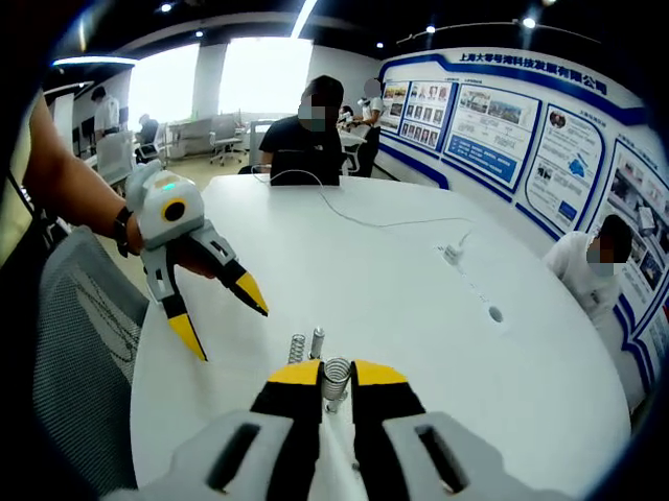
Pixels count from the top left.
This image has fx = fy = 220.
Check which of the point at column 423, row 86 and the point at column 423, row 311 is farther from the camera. The point at column 423, row 86.
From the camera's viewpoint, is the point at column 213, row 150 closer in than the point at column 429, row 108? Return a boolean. False
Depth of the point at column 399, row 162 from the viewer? Approximately 3.4 metres.
